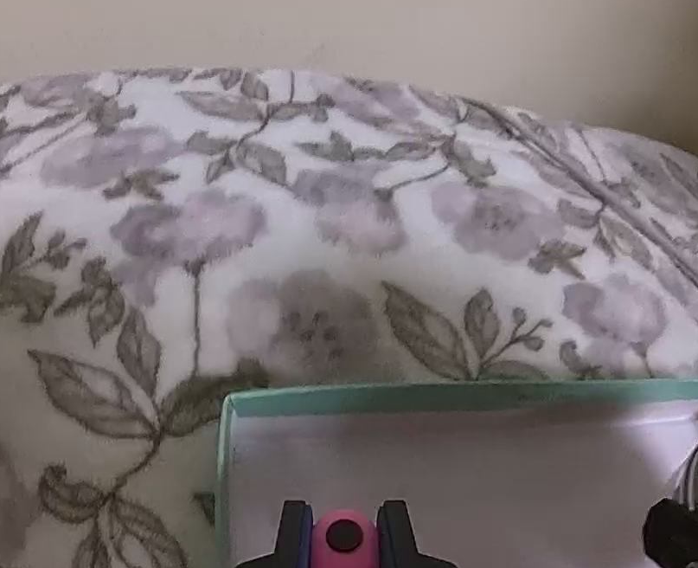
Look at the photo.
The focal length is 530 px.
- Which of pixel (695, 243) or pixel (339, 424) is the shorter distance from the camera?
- Pixel (339, 424).
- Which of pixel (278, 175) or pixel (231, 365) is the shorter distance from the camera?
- Pixel (231, 365).
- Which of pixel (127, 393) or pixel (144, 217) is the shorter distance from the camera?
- Pixel (127, 393).
